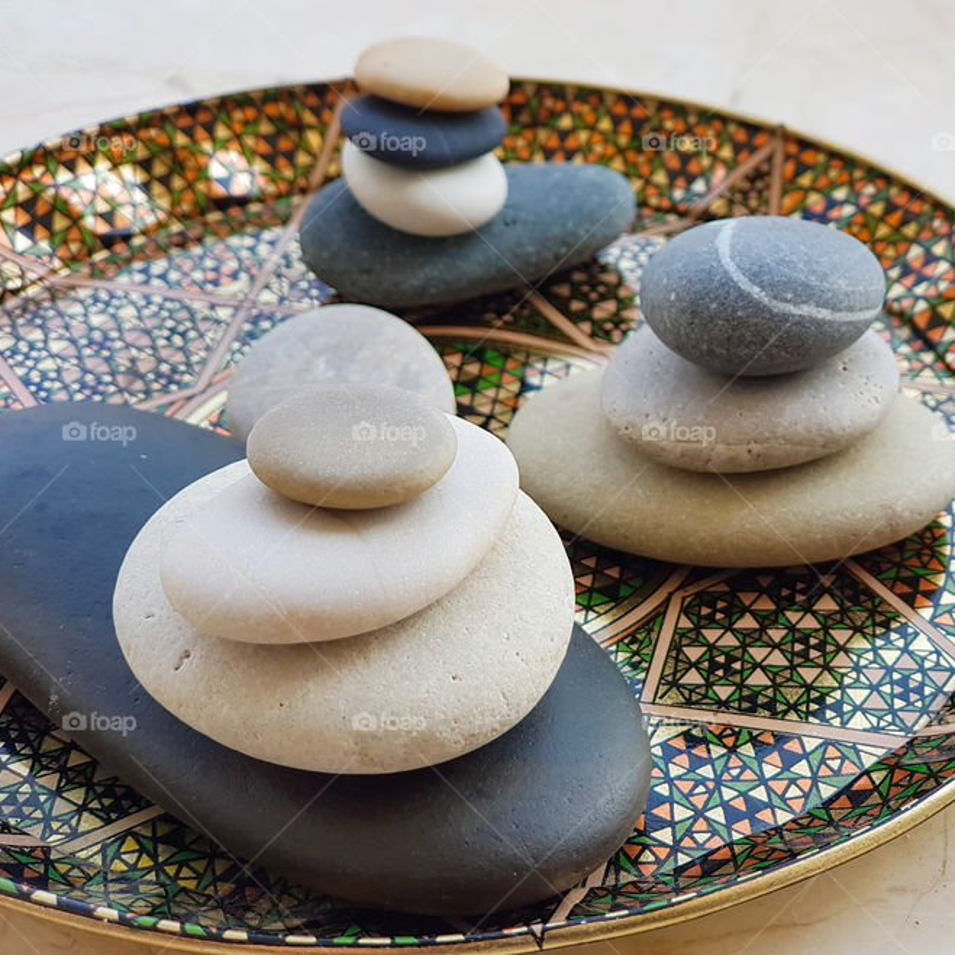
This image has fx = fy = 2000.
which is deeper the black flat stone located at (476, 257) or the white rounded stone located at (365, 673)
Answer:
The black flat stone.
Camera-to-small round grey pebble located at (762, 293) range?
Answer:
The small round grey pebble located at (762, 293) sits about 38.9 cm away.
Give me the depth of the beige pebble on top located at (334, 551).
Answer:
About 33.1 cm from the camera.
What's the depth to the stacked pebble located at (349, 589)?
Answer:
Depth: 32.8 cm.
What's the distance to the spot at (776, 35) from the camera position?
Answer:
Close to 66.3 cm.
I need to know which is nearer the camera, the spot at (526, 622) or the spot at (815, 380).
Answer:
I'd say the spot at (526, 622).
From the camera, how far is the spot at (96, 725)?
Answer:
I'd say 35.9 cm.
